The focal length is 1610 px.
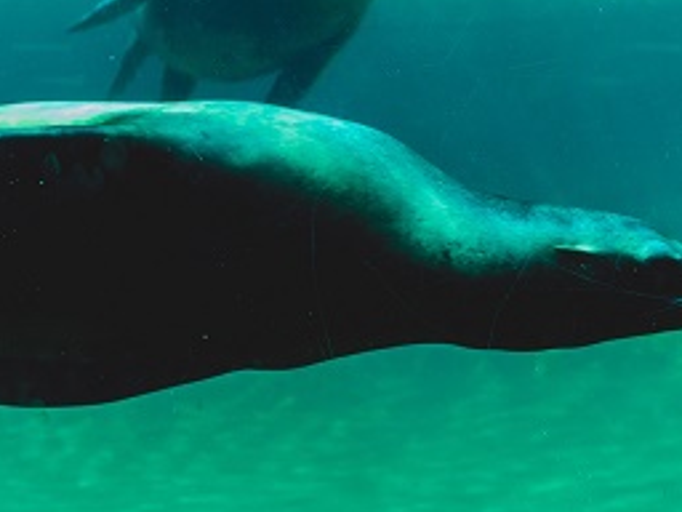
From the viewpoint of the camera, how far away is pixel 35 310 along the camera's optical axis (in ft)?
11.7

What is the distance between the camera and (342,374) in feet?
79.3

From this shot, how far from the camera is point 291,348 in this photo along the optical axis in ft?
11.3

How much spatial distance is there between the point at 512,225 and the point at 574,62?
1692 centimetres

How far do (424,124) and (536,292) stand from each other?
3880 mm

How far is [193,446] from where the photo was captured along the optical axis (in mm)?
24324

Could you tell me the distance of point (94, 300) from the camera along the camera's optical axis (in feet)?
11.3

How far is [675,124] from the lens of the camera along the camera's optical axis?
73.8ft

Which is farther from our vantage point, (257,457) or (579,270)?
(257,457)

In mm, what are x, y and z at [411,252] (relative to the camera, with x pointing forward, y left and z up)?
(3427, -151, 8)

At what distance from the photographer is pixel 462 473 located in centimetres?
2711

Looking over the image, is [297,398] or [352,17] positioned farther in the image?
[297,398]

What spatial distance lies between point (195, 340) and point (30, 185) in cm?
47

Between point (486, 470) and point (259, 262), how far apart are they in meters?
24.1

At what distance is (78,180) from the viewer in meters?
3.37

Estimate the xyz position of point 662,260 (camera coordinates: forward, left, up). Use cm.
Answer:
(337, -68, -1)

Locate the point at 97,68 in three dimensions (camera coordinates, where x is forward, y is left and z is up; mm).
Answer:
(21767, 3229, 2499)

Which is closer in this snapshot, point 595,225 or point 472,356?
point 595,225

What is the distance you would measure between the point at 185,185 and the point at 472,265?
0.63 metres

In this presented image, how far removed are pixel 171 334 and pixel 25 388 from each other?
455 millimetres

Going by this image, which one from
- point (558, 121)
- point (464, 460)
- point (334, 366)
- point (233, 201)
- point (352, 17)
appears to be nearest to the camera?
point (233, 201)

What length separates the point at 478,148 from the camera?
23.7 feet

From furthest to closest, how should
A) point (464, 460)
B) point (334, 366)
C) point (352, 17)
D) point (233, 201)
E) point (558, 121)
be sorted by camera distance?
point (464, 460), point (334, 366), point (558, 121), point (352, 17), point (233, 201)
